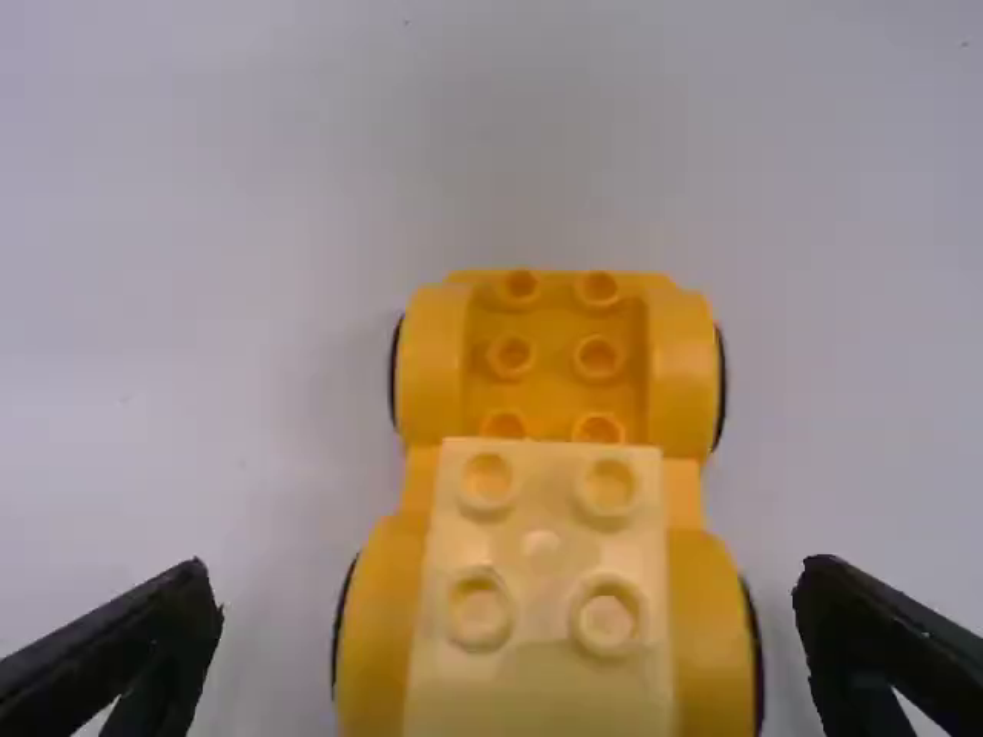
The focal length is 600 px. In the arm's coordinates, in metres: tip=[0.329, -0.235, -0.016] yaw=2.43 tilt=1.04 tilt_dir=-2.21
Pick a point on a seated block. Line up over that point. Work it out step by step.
Seated block: pixel (541, 599)
Going straight down, the gripper lands at: (507, 591)
Error right in the image ~ 0.006 m
Error up in the image ~ -0.005 m
Image right, in the arm's axes = (cos(yaw), sin(yaw)) = (cos(2.43), sin(2.43)) = (-0.757, 0.653)
Image up, in the arm's axes = (-sin(yaw), cos(yaw)) = (-0.653, -0.757)
Move = error right * image right + error up * image up = 0.006 * (-0.757, 0.653) + (-0.005) * (-0.653, -0.757) = (-0.001, 0.008) m
Goal = tip + move = (0.329, -0.235) + (-0.001, 0.008) = (0.328, -0.227) m
Distance to move = sqrt((-0.001)**2 + 0.008**2) = 0.008 m
Lined up already (within 0.02 m)? 0.008 < 0.02, so yes
